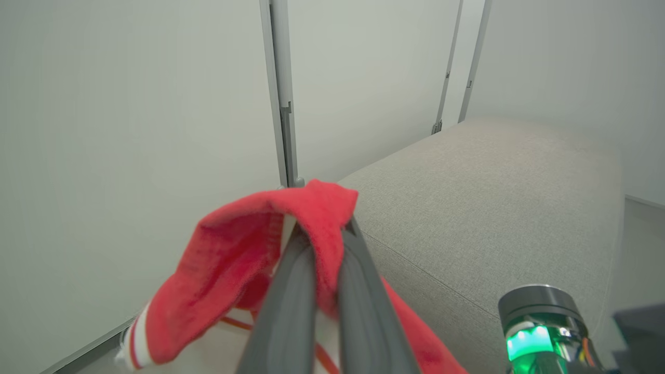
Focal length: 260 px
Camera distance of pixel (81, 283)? Pixel (81, 283) sits about 498 millimetres away.
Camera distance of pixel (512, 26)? Pixel (512, 26) sits about 1056 millimetres away.
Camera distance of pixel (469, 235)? Pixel (469, 235) sits about 432 millimetres away.
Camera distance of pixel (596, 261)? Pixel (596, 261) sits about 392 millimetres away.
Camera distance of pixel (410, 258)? Pixel (410, 258) sits about 422 millimetres away.
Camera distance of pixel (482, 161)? Pixel (482, 161) sits about 657 millimetres away.
